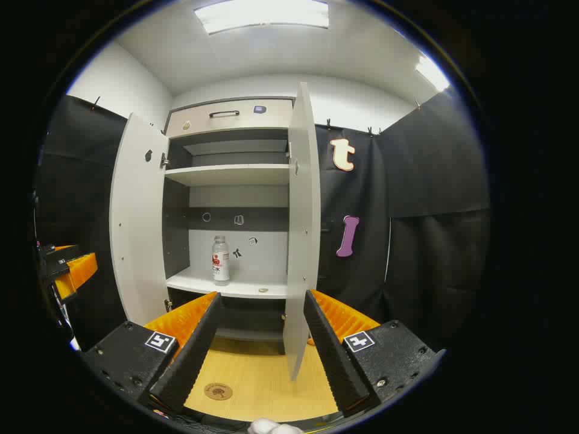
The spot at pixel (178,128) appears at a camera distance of 0.52 m.
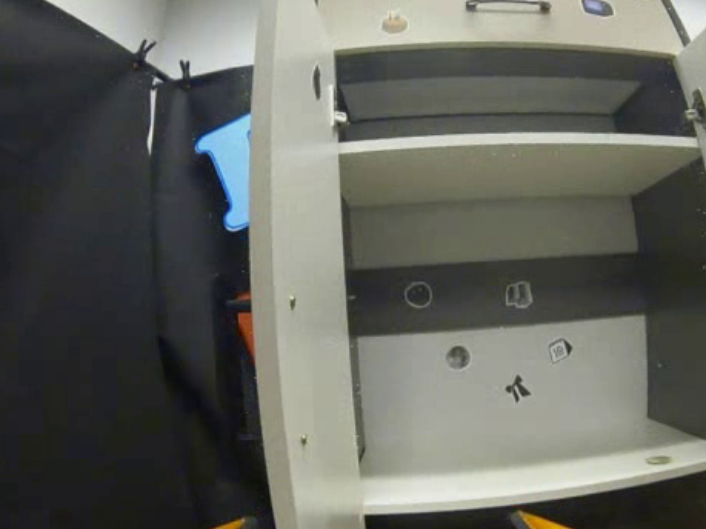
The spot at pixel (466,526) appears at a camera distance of 0.71 m.
